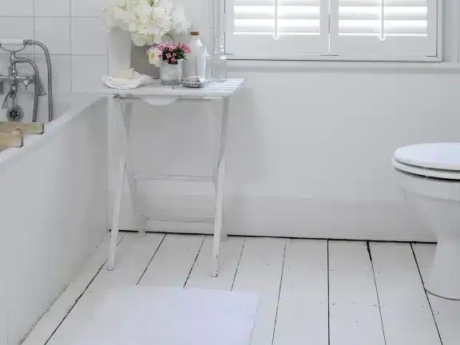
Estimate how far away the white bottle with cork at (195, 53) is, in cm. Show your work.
Opposite edges: (196, 30), (194, 77)
Real size ~ 19.2 cm
Size in pixels = sqrt((196 - 194)**2 + (77 - 30)**2) = 47 px
Focal length ~ 950 px
Depth = focal length * real size / size in pixels = 950 * 19.2 / 47 = 388.1 cm
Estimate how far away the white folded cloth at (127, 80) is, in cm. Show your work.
Opposite edges: (104, 86), (148, 75)
Real size ~ 18.0 cm
Size in pixels = sqrt((148 - 104)**2 + (86 - 75)**2) = 45 px
Depth = focal length * real size / size in pixels = 950 * 18.0 / 45 = 380.0 cm
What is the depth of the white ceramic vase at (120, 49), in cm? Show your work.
Opposite edges: (118, 30), (117, 75)
Real size ~ 19.5 cm
Size in pixels = sqrt((118 - 117)**2 + (75 - 30)**2) = 45 px
Depth = focal length * real size / size in pixels = 950 * 19.5 / 45 = 411.7 cm
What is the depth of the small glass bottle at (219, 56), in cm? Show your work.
Opposite edges: (220, 37), (219, 81)
Real size ~ 18.1 cm
Size in pixels = sqrt((220 - 219)**2 + (81 - 37)**2) = 44 px
Depth = focal length * real size / size in pixels = 950 * 18.1 / 44 = 390.8 cm
